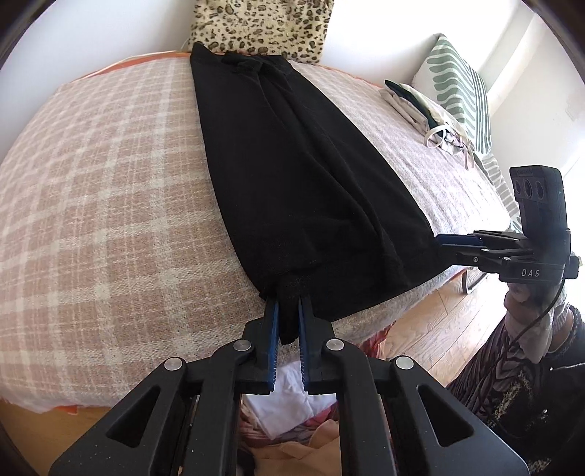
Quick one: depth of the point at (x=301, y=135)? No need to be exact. It's about 19 centimeters away.
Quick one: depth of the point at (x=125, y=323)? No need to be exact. It's about 9 centimeters away.
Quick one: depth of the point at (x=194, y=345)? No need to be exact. It's about 10 centimeters away.
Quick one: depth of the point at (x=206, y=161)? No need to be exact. It's about 16 centimeters away.
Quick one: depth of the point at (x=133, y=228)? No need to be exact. It's about 12 centimeters away.
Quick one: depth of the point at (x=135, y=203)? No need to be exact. It's about 12 centimeters away.
